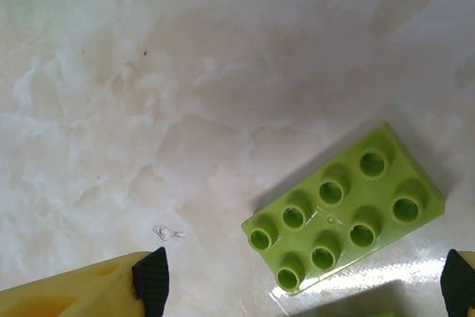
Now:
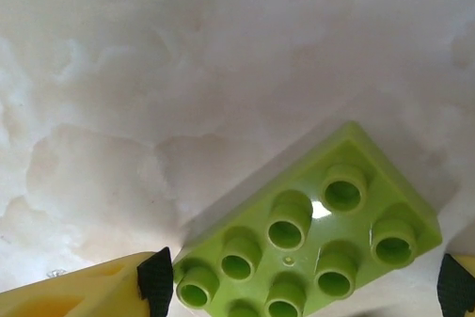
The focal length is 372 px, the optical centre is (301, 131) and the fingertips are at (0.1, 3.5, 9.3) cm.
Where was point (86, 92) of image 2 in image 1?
[210, 93]
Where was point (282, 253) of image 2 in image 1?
[326, 212]
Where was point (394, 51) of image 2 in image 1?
[416, 75]
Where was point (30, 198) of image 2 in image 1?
[156, 167]
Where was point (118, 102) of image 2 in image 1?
[229, 100]
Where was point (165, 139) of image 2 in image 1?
[255, 128]
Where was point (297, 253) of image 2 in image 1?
[337, 212]
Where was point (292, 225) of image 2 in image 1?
[335, 185]
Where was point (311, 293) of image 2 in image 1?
[345, 247]
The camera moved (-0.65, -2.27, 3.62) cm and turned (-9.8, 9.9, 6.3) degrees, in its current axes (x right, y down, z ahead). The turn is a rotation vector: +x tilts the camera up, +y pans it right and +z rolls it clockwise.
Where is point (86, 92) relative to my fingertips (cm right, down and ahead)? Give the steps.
Match in image 1: (210, 93)
Lens distortion: small
With the camera's turn undone = (210, 93) rotated by (9.8, -9.9, -6.3) degrees = (126, 37)
Disparity in y = 37 - 92 = -55 px
Pixels from centre = 37 - 131 = -94 px
Depth = (focal length · move down - pixels from centre · move ahead) / disparity = (372 · (-2.27) - (-94) · 3.62) / (-55) = (-844.44 - (-340.28)) / (-55) = -504.16 / (-55) = 9.2 cm
Right of the camera = (x - centre x) · depth / focal length = (86 - 301) · 9.2 / 372 = -5.3 cm
Down from the camera = (y - centre y) · depth / focal length = (92 - 131) · 9.2 / 372 = -1.0 cm
From the fingertips = (right, down, depth) - fingertips = (-5.3, -1.0, 9.2) - (0.1, 3.5, 9.3) = (-5.4, -4.5, -0.1) cm
Between the fingers? no
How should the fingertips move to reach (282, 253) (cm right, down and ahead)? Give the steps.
Match in image 1: (326, 212)
Lens distortion: small
With the camera's turn undone = (326, 212) rotated by (9.8, -9.9, -6.3) degrees = (267, 148)
Disparity in y = 148 - 253 = -105 px
Pixels from centre = 148 - 131 = 17 px
Depth = (focal length · move down - pixels from centre · move ahead) / disparity = (372 · (-2.27) - 17 · 3.62) / (-105) = (-844.44 - 61.54) / (-105) = -905.98 / (-105) = 8.6 cm
Right of the camera = (x - centre x) · depth / focal length = (282 - 301) · 8.6 / 372 = -0.4 cm
Down from the camera = (y - centre y) · depth / focal length = (253 - 131) · 8.6 / 372 = 2.8 cm
From the fingertips = (right, down, depth) - fingertips = (-0.4, 2.8, 8.6) - (0.1, 3.5, 9.3) = (-0.5, -0.7, -0.7) cm
Between the fingers? yes
